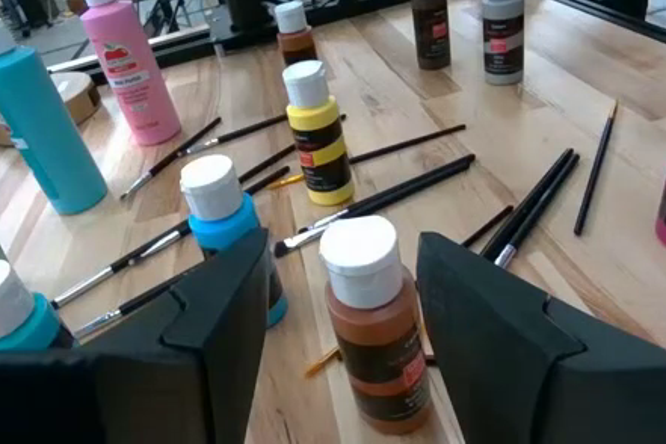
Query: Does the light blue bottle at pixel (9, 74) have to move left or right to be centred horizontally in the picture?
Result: right
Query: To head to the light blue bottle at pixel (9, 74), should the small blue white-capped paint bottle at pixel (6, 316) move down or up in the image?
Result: up
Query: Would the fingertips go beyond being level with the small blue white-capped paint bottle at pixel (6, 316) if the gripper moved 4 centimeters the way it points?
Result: no
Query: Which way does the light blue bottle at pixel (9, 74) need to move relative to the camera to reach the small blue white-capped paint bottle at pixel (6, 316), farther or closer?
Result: closer
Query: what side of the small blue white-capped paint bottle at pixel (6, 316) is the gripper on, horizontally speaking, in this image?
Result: right
